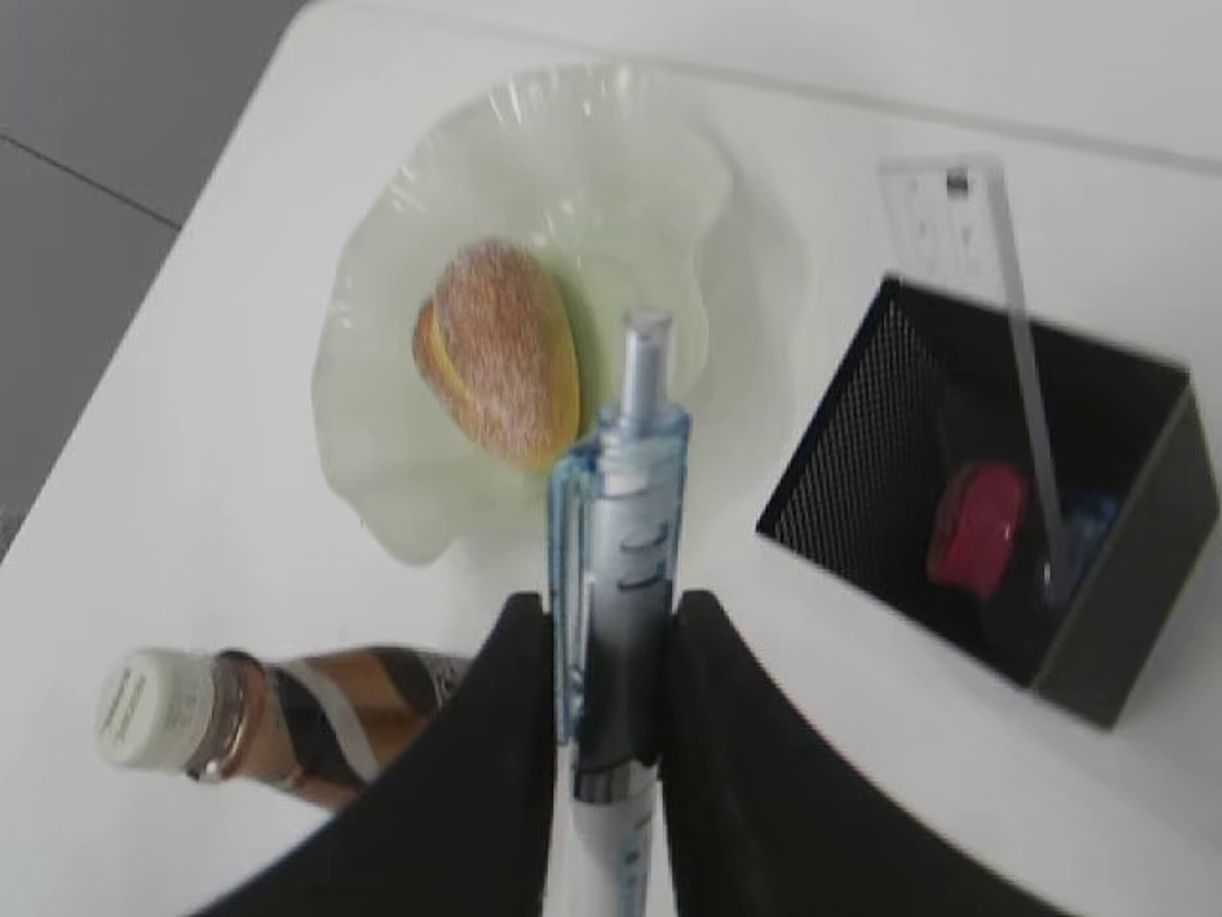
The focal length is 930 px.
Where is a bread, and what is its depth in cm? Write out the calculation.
Position in the image: (493, 354)
Opposite edges: (443, 402), (565, 313)
Size in the image = √((565 - 443)² + (402 - 313)²) = 151 px
Real size ≈ 6.4 cm
Depth = focal length × real size / size in the image = 930 × 6.4 / 151 = 39.4 cm
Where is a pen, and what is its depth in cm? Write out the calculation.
Position in the image: (617, 486)
Opposite edges: (552, 608), (668, 618)
Size in the image = √((668 - 552)² + (618 - 608)²) = 116 px
Real size ≈ 1.4 cm
Depth = focal length × real size / size in the image = 930 × 1.4 / 116 = 11.2 cm
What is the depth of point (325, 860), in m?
0.066
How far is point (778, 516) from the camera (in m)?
0.236
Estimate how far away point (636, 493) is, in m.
0.105
